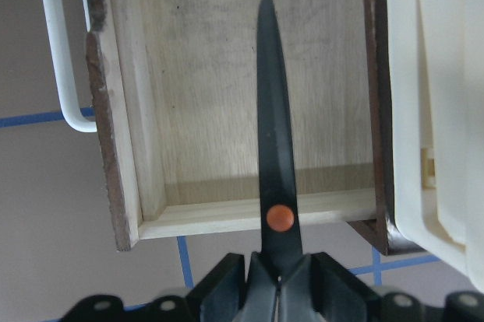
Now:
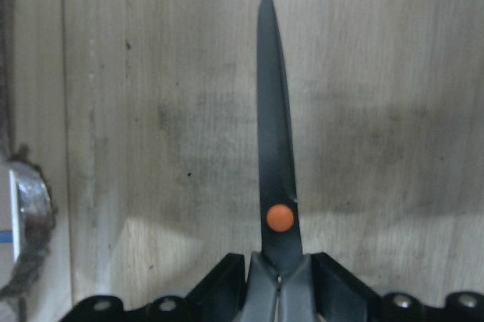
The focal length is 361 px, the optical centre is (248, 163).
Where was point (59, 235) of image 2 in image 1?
[110, 12]
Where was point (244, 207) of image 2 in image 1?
[212, 19]
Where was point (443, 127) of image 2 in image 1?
out of view
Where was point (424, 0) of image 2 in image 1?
out of view
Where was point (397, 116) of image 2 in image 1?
out of view
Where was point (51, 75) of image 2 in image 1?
out of view
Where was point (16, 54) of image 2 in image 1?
out of view
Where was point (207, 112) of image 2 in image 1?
out of view
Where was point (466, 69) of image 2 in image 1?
out of view
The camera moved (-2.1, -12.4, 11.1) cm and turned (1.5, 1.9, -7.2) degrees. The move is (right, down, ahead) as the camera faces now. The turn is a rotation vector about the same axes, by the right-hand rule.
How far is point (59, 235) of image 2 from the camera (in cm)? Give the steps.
Match in image 1: (110, 12)
Lens distortion: small
Corrected for the turn = (110, 12) rotated by (-1.5, -1.9, 7.2) degrees = (117, 4)
Shift in y = 4 - 235 = -231 px
Pixels from centre = 4 - 163 = -159 px
Depth = (focal length · move down - pixels from centre · move ahead) / shift = (361 · (-12.4) - (-159) · 11.1) / (-231) = (-4476.4 - (-1764.9)) / (-231) = -2711.5 / (-231) = 11.7 cm
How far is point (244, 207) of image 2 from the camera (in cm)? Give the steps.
Match in image 1: (212, 19)
Lens distortion: small
Corrected for the turn = (212, 19) rotated by (-1.5, -1.9, 7.2) degrees = (218, 25)
Shift in y = 25 - 207 = -182 px
Pixels from centre = 25 - 163 = -138 px
Depth = (focal length · move down - pixels from centre · move ahead) / shift = (361 · (-12.4) - (-138) · 11.1) / (-182) = (-4476.4 - (-1531.8)) / (-182) = -2944.6 / (-182) = 16.2 cm
